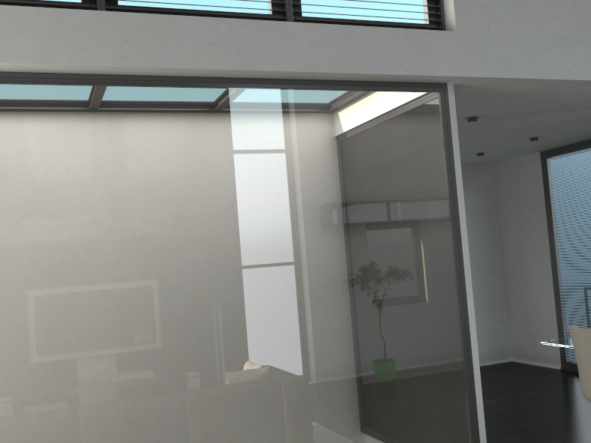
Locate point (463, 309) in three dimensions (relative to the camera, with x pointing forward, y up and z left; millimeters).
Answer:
(4404, -579, -1110)

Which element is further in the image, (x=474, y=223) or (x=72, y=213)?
(x=474, y=223)

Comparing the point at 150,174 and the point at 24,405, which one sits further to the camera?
the point at 150,174

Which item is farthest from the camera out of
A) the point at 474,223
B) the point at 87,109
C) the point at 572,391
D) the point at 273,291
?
the point at 474,223

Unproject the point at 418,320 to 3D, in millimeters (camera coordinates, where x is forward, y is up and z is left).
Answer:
(4276, -635, -791)

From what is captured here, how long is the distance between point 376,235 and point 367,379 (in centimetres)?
90

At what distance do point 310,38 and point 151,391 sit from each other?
2239 millimetres

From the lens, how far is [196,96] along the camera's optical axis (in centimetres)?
386

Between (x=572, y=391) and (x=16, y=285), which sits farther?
(x=572, y=391)

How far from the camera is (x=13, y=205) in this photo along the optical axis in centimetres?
344

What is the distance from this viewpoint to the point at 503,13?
4.54 meters

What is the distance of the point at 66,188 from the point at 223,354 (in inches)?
49.9

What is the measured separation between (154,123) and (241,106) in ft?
1.75

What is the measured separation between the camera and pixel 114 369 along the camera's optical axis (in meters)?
3.56

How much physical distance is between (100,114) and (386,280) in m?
1.99

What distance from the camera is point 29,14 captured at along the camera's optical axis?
134 inches

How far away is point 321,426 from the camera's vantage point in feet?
13.0

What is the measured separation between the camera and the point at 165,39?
12.0ft

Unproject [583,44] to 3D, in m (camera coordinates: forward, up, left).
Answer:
(4.78, 1.26, -2.05)

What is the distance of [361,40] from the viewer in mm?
4110

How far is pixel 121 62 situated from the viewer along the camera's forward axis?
3.56 meters

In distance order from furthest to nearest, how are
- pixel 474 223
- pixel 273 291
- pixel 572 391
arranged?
pixel 474 223, pixel 572 391, pixel 273 291

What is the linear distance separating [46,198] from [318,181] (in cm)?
158
